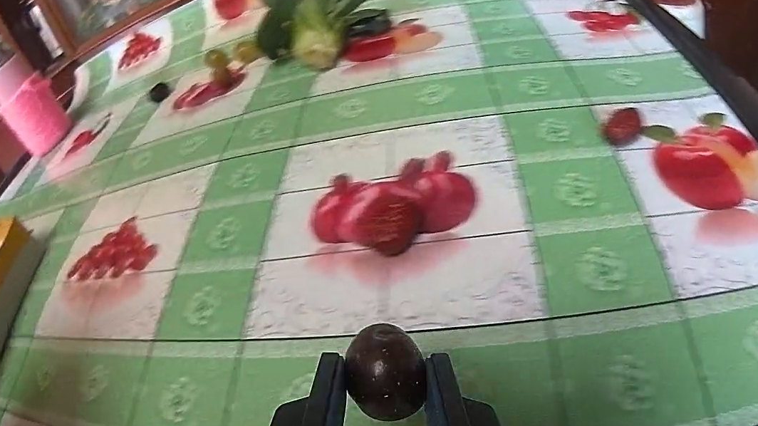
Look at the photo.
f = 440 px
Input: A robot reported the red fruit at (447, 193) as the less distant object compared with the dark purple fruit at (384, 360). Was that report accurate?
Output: no
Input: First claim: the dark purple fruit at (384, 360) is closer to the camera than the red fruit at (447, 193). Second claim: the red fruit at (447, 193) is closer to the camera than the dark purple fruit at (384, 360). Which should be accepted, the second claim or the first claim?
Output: the first claim
